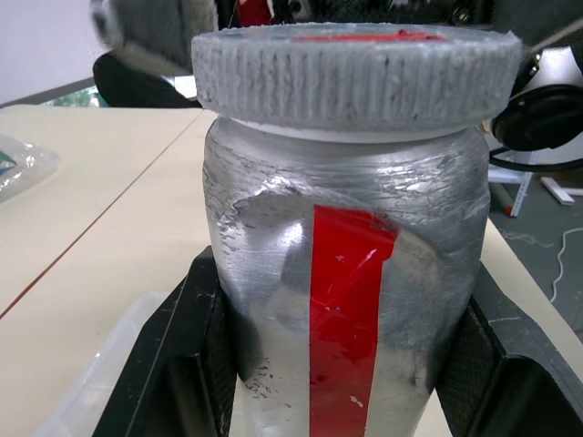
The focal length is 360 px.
pixel 219,255 depth from viewpoint (cm)	7
pixel 406,379 vs pixel 56,165 nearer	pixel 406,379
lens-to-pixel 263,397 distance (cm)	7
pixel 342,281 / pixel 219,255 distance (cm)	2
pixel 342,281 observed depth (cm)	6
